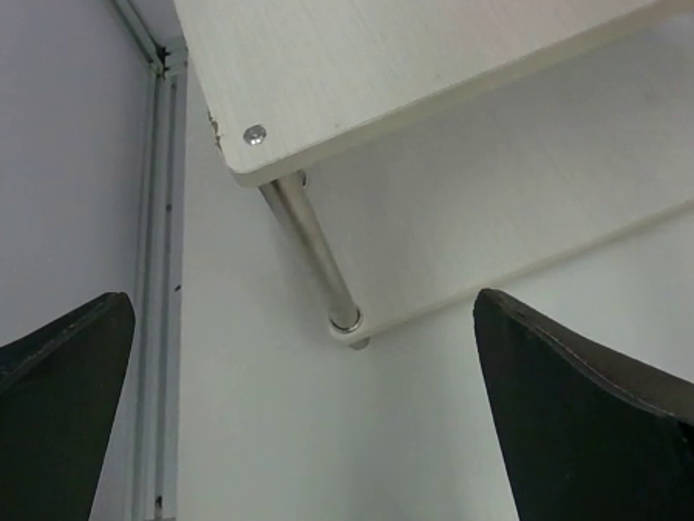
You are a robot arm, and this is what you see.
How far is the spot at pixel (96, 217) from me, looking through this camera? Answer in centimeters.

65.5 centimeters

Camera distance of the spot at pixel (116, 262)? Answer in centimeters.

68.4 centimeters

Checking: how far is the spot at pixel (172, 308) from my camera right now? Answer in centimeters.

67.5 centimeters

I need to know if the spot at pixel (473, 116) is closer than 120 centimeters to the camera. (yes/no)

yes

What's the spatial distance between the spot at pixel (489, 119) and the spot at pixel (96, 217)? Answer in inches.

17.2 inches

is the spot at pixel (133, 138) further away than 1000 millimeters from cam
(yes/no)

no

